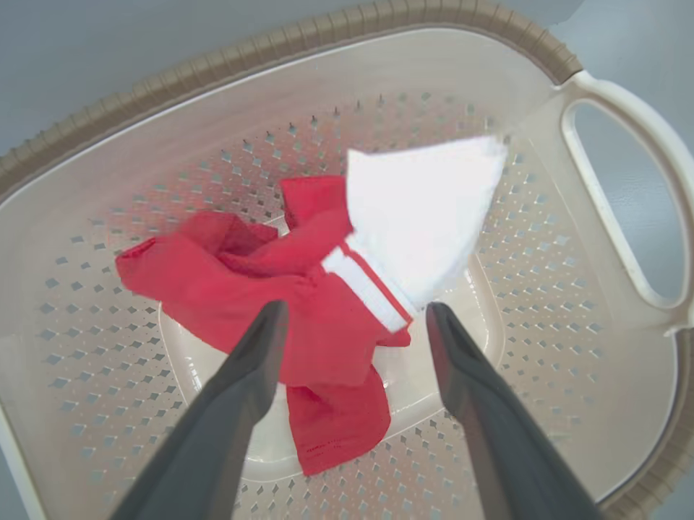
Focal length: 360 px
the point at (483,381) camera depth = 70 mm
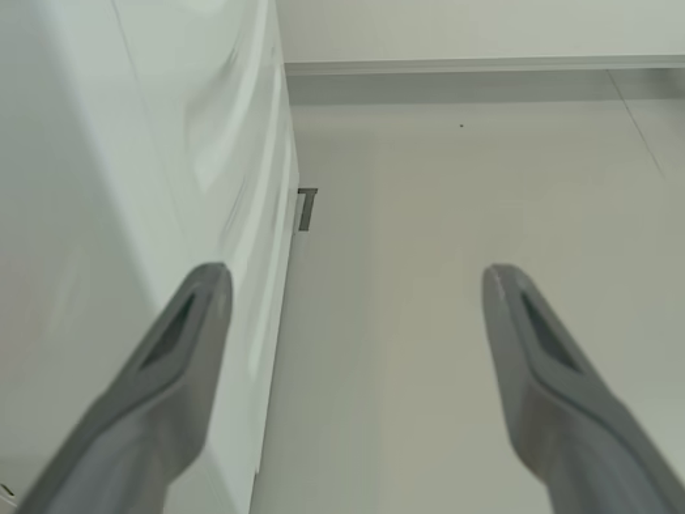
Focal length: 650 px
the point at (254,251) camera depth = 507 mm
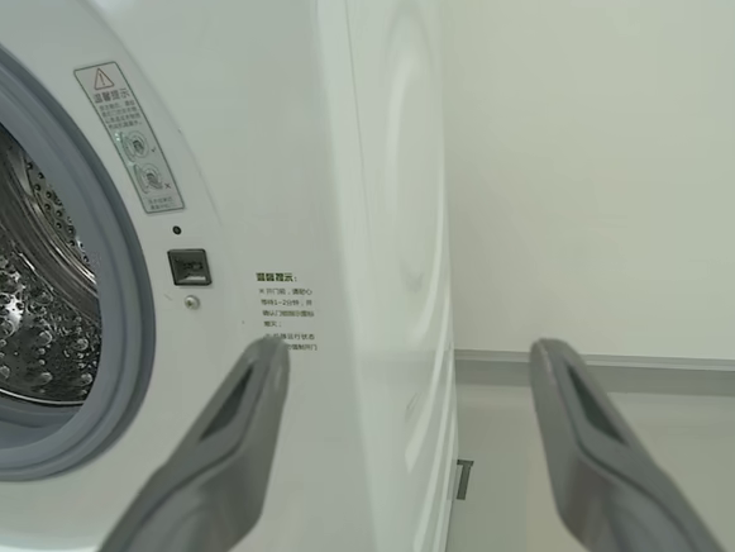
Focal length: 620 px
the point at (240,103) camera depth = 283 mm
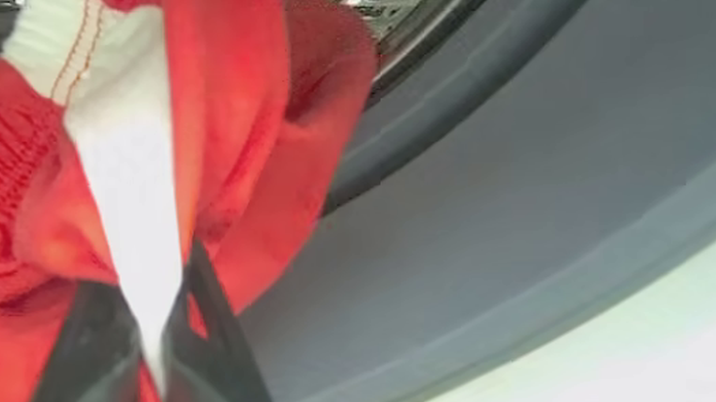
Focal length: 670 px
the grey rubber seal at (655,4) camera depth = 126 mm
